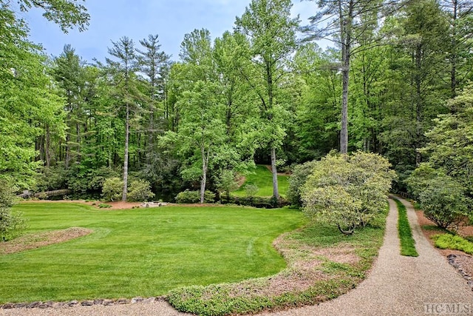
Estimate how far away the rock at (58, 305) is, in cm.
500.0
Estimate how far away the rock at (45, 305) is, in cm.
500.0
